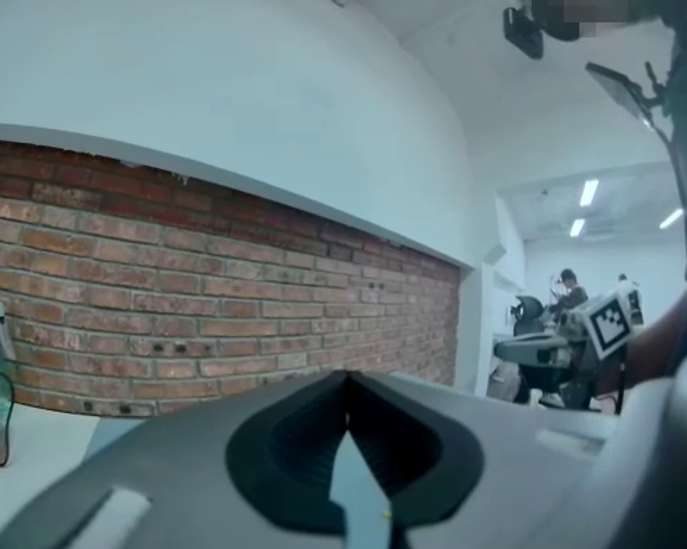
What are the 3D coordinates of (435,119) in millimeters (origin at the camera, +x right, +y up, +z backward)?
(668, 1124, -1262)

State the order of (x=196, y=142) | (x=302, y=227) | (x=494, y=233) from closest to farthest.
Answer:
(x=196, y=142) → (x=302, y=227) → (x=494, y=233)

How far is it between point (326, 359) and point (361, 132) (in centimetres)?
87.8

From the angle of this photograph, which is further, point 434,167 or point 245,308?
point 434,167

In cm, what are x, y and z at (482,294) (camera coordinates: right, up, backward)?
(110.1, -16.5, -150.9)

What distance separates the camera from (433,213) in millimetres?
1071

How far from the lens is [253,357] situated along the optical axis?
1.928ft

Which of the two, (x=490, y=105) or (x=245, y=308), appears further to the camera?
(x=490, y=105)

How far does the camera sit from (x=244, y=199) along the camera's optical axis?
584 mm

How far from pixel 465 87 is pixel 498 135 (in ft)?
1.819

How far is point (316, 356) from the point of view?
73.3cm

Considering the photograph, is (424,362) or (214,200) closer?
(214,200)

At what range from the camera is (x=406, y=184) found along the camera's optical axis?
910 millimetres

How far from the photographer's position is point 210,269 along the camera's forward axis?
522mm

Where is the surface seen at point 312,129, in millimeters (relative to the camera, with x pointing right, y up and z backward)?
(-97, 454, -584)

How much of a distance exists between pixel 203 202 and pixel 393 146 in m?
0.809

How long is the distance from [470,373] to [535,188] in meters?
1.648

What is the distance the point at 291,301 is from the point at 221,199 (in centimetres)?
37.8

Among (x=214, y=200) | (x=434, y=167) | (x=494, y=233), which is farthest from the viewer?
(x=494, y=233)

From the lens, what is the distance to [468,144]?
5.616 feet

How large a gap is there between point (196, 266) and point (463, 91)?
2.505 metres

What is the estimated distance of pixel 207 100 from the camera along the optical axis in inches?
15.02

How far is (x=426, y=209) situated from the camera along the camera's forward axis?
101.7 centimetres
